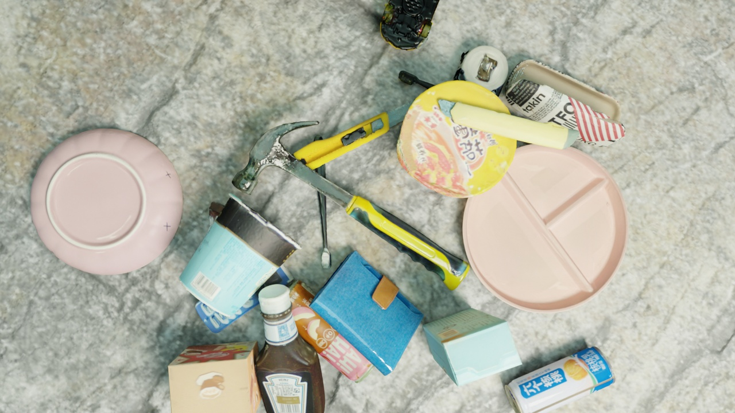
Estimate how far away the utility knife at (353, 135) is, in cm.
69.9
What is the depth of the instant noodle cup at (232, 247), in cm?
64.1
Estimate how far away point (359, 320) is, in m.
0.654
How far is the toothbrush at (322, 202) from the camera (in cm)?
70.4
